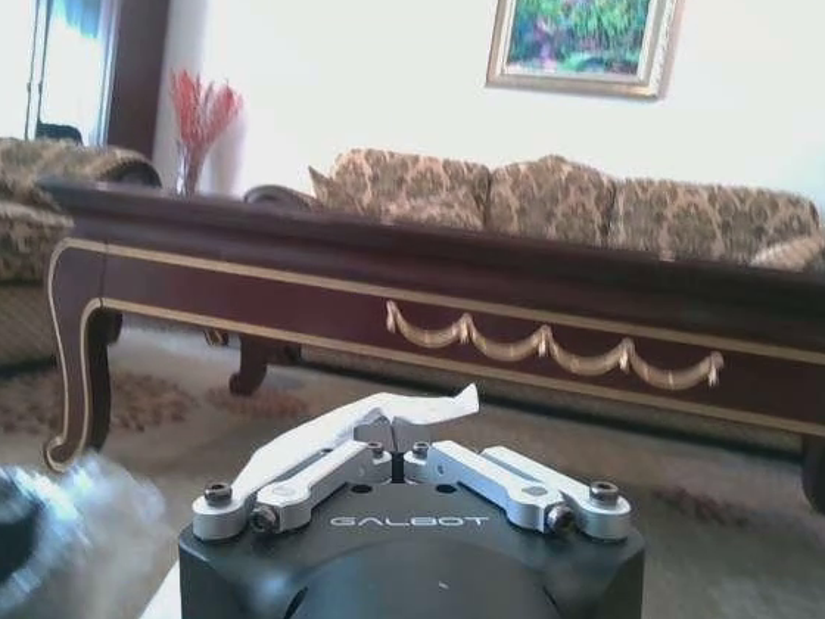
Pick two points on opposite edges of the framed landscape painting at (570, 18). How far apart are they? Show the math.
Physical size ≈ 78.5 cm
Edge pixels: (497, 12), (672, 27)
Apparent size = sqrt((672 - 497)^2 + (27 - 12)^2) = 176 px
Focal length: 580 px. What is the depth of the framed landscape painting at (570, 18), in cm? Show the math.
Depth = focal length * physical size / apparent size = 580 * 78.5 / 176 = 258.7 cm
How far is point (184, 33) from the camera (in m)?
3.174
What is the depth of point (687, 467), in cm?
154.9
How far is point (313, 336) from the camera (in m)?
0.884
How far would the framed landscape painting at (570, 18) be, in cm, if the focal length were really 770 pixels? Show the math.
Depth = focal length * physical size / apparent size = 770 * 78.5 / 176 = 343.4 cm
